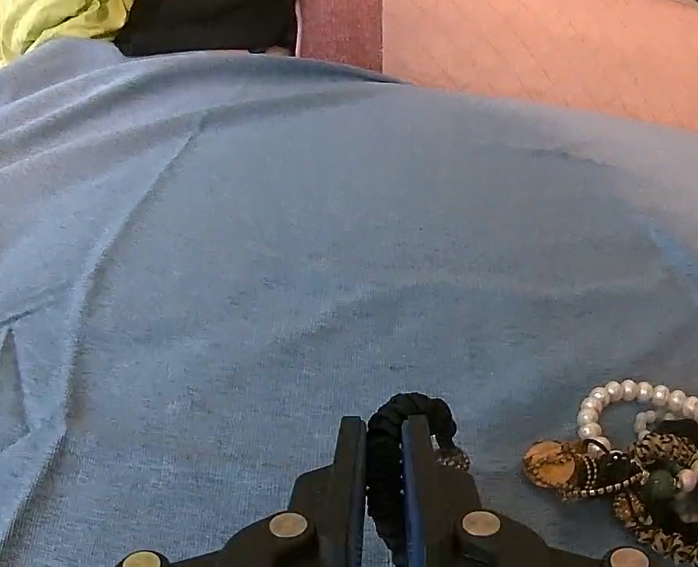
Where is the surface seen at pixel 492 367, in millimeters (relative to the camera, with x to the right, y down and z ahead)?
(64, 38, 205)

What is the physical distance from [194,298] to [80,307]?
2.48 inches

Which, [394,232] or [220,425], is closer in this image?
[220,425]

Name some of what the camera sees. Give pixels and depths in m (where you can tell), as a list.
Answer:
- light blue cloth [234,224]: 0.278 m
- black braided cord bracelet [386,448]

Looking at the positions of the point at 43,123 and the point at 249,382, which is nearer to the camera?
the point at 249,382

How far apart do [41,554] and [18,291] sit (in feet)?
0.51

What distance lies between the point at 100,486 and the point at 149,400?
4.3 centimetres

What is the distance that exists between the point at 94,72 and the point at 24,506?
0.43 meters

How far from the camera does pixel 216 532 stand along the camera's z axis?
14.3 centimetres

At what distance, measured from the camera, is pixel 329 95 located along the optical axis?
1.485 ft

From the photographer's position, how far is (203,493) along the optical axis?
0.15 m

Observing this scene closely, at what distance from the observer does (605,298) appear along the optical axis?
0.797 ft

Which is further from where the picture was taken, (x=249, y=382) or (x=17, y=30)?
(x=17, y=30)

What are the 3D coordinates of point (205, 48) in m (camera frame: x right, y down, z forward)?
(-0.187, -0.300, 0.539)

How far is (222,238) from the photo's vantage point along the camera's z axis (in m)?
0.27

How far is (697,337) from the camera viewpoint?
0.22 m

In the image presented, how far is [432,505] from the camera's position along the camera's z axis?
8.0 centimetres

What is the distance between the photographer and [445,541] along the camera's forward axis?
0.07 meters
